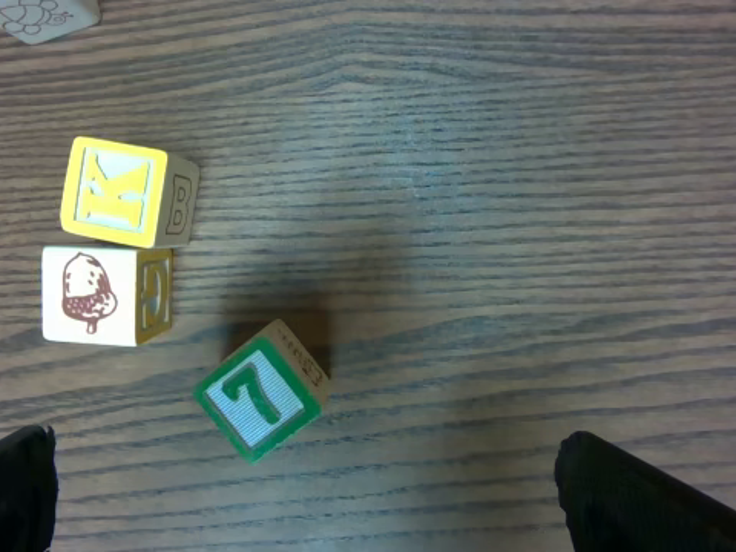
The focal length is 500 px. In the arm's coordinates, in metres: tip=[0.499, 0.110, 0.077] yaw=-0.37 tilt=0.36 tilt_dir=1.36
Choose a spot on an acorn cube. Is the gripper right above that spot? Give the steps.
Acorn cube: at (97, 292)
Spot straight below the gripper: (334, 356)
Error right in the image ≈ -0.071 m
Error up in the image ≈ 0.025 m
Image right, in the arm's axes = (cos(yaw), sin(yaw)) = (cos(-0.37), sin(-0.37)) = (0.932, -0.362)
Image up, in the arm's axes = (-sin(yaw), cos(yaw)) = (0.362, 0.932)
Move = error right × image right + error up × image up = -0.071 × (0.932, -0.362) + 0.025 × (0.362, 0.932) = (-0.057, 0.049) m
Target = tip + move = (0.499, 0.110) + (-0.057, 0.049) = (0.442, 0.159) m
Distance to move = √((-0.057)² + 0.049²) = 0.075 m
Lined up (within 0.02 m)? 0.075 ≥ 0.02, so no
